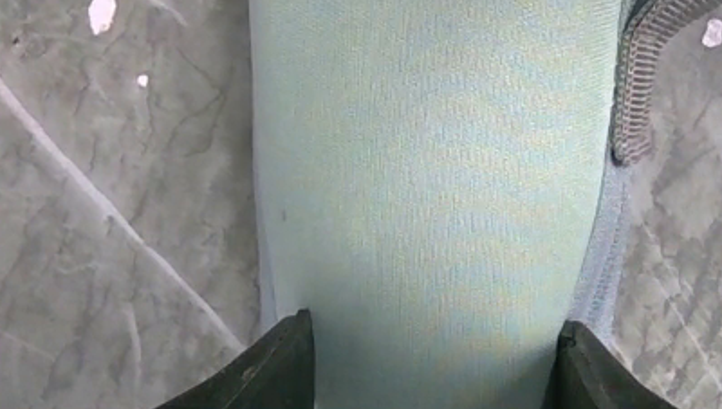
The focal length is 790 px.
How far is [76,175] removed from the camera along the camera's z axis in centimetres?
17.7

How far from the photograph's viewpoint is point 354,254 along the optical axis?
5.27 inches

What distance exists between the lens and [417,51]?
4.97 inches

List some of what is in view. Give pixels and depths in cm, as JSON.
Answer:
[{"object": "mint-green oblong fabric-covered case", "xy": [426, 141], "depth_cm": 12.7}]

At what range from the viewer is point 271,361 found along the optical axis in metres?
0.12

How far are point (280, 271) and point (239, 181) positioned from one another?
0.126 ft

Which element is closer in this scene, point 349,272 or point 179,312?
point 349,272

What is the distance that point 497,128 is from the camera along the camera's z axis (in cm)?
12.5

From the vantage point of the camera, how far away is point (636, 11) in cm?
12.9

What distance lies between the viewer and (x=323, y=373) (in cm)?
14.1

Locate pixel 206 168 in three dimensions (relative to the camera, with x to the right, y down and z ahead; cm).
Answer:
(-3.4, -0.8, 18.0)

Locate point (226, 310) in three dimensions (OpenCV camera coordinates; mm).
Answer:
(-31, 25, 186)

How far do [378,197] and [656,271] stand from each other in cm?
10.3

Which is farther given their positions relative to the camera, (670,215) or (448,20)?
(670,215)

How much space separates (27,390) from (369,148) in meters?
0.10

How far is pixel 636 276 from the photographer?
0.652 ft

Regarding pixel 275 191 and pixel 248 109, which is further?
pixel 248 109
